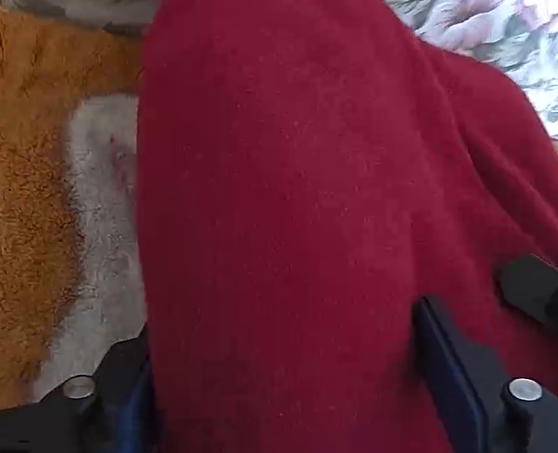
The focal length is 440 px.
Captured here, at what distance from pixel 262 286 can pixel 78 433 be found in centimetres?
4.7

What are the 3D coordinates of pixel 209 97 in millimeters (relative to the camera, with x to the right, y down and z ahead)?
(-17, -31, 103)

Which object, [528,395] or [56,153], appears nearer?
[528,395]

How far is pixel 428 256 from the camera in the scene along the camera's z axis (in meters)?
0.122

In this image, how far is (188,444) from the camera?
8.5cm

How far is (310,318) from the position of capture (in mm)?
91

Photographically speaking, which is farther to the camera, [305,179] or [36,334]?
[36,334]

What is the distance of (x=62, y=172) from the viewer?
15.6cm

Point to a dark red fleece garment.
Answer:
[292, 160]

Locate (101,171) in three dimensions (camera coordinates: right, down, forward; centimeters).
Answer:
(-7.1, -2.1, 16.6)

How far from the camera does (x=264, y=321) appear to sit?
0.292 ft

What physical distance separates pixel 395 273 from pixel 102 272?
9.9cm

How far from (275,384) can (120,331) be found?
0.245 feet

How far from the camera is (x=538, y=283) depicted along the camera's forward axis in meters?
0.131

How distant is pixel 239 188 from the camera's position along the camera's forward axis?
0.097m

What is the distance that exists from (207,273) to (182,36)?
0.065m

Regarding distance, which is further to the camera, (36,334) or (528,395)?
(36,334)

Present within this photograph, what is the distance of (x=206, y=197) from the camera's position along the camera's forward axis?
96mm
